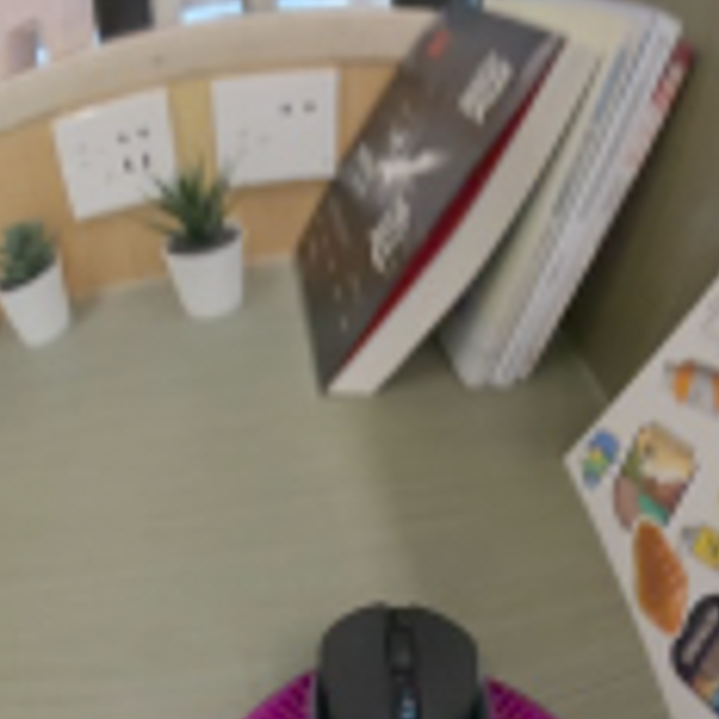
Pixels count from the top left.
The real-world distance between the point at column 3, row 337 and the point at column 282, row 96 is approximately 0.294 meters.
Between the point at column 3, row 337 and the point at column 263, row 529, the one more in the foreground is the point at column 263, row 529.
The distance between the lens and the point at column 449, row 591 is 0.232 meters.
The segment joining the point at column 709, row 189 and the point at column 232, row 145 has a length of 0.306 meters.
Looking at the point at column 282, row 96 and the point at column 709, row 189, the camera sits closer to the point at column 709, row 189.
Relative to the camera, the point at column 120, row 288 sits at a depth of 0.426 meters.
The z-distance from the camera to the point at column 232, row 145 is 0.368 meters.
